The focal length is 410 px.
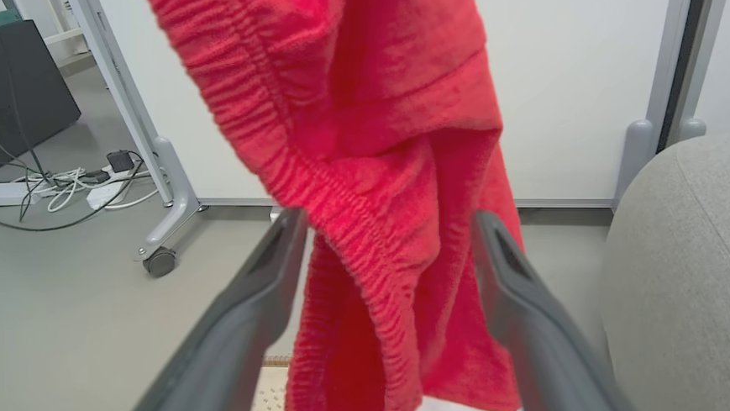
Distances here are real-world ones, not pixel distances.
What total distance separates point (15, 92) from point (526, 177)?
1970 millimetres

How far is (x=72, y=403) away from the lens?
0.685 m

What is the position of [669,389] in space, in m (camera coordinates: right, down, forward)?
(0.233, 0.142, 0.294)

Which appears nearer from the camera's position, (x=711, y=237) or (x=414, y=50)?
(x=414, y=50)

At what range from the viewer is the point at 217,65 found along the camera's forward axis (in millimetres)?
82

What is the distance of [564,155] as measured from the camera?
2.384 feet

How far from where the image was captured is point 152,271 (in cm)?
90.8

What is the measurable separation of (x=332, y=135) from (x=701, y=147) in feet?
1.503

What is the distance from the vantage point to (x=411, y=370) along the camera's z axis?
11.8 centimetres

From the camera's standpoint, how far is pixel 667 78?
0.611 meters

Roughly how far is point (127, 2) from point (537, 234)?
90.9 centimetres

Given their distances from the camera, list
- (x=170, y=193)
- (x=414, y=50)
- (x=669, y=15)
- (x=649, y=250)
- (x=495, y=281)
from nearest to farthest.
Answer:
(x=495, y=281) < (x=414, y=50) < (x=649, y=250) < (x=669, y=15) < (x=170, y=193)

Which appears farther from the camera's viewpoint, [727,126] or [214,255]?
[214,255]

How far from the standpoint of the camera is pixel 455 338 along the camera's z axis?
0.156m

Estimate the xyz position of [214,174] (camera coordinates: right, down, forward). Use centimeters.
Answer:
(-34.5, -7.2, 96.5)

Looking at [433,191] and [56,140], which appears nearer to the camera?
[433,191]

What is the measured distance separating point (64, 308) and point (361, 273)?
1.025 metres

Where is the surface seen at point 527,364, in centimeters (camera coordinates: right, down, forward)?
(2.8, 2.8, 7.0)

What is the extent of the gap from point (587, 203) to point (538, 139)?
0.578 feet

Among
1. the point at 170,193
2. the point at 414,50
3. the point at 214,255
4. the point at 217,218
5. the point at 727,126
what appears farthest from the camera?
the point at 170,193

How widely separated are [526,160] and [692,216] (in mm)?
434

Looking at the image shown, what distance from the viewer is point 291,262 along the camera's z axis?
0.090 metres

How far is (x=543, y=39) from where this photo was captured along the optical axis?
0.625m
